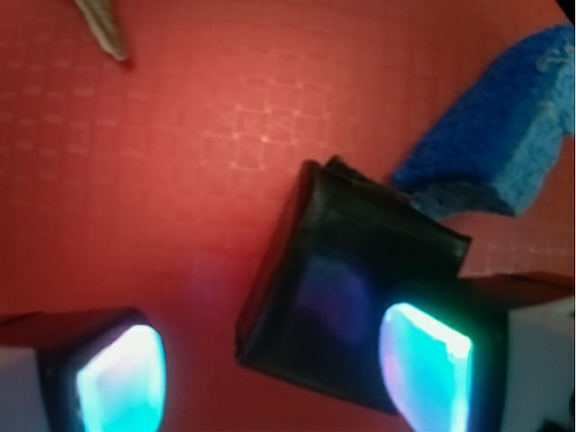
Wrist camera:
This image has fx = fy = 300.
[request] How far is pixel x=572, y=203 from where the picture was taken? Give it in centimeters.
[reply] The depth is 9.8 cm.
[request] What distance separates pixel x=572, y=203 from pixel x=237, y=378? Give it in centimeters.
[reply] Around 13.6 cm.
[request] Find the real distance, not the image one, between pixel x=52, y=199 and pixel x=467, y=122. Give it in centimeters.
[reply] Estimated: 12.7 cm.
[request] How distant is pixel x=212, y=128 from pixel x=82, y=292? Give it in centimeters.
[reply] They're about 6.6 cm apart.
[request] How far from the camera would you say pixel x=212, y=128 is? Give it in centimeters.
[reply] Estimated at 9.1 cm.
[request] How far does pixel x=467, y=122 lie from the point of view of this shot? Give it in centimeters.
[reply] Pixel x=467, y=122 sits about 8.1 cm away.
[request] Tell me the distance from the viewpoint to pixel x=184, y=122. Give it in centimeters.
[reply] Somewhere near 9.0 cm.
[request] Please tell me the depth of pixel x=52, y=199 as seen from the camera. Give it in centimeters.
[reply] Maybe 9.0 cm.
